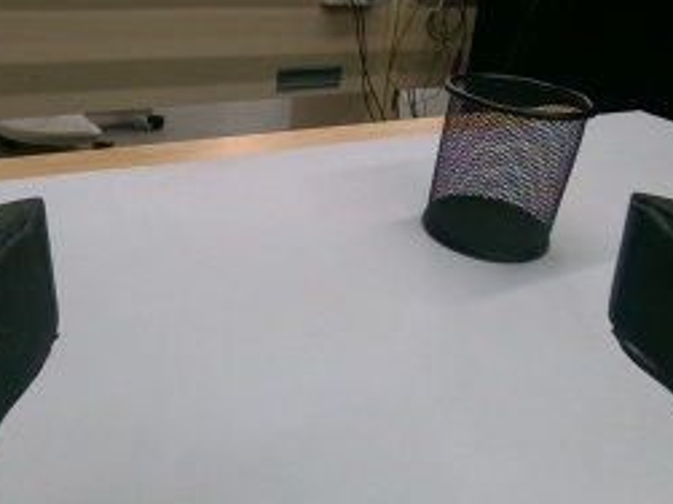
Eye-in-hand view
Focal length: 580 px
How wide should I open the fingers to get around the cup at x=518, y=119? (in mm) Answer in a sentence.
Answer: From the image, the width of the cup at x=518, y=119 is estimated at 76 millimetres.
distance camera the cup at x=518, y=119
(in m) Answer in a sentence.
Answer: The estimated depth of the cup at x=518, y=119 from the camera is 0.32 metres.
